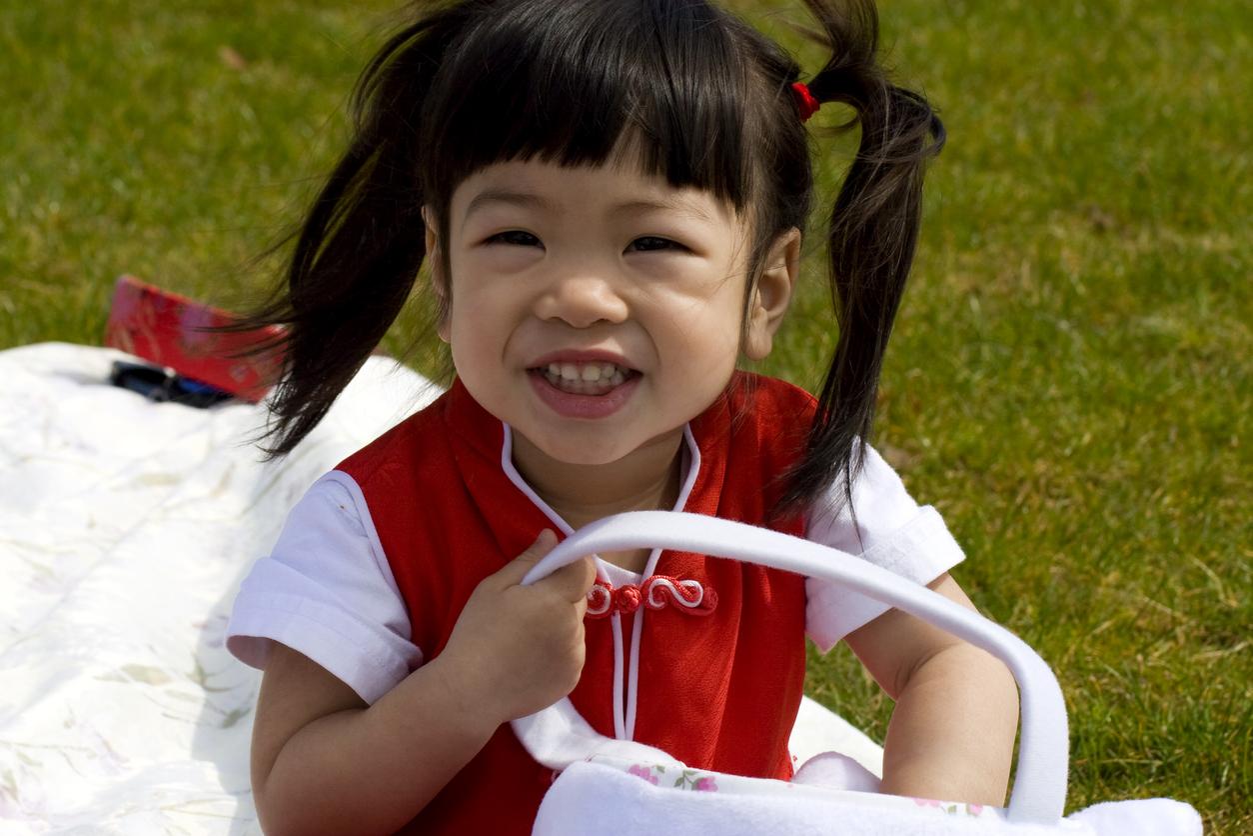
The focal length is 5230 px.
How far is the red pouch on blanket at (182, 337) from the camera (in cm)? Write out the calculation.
Edges: (110, 311), (278, 373)
Actual size ≈ 8.1 cm
Apparent size = √((278 − 110)² + (373 − 311)²) = 179 px
Distance = focal length × actual size ÷ apparent size = 5230 × 8.1 ÷ 179 = 236.7 cm
